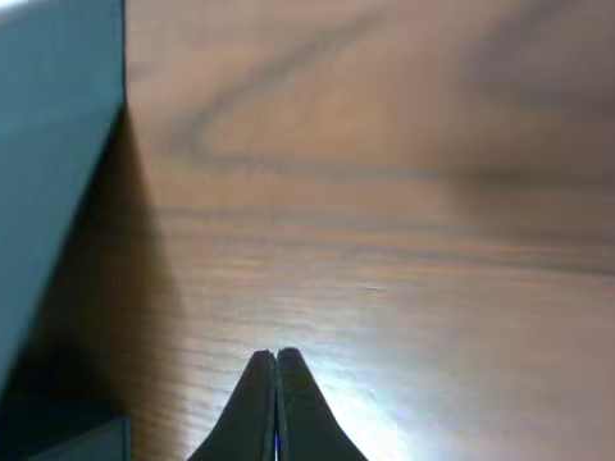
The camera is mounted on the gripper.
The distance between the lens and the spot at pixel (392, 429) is 15 cm.
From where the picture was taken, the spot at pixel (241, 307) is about 18 cm away.
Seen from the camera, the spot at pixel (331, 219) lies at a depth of 16 cm.
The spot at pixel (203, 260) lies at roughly 19 cm from the camera.
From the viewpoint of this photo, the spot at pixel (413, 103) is 15 cm away.
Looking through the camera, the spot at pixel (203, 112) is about 19 cm away.
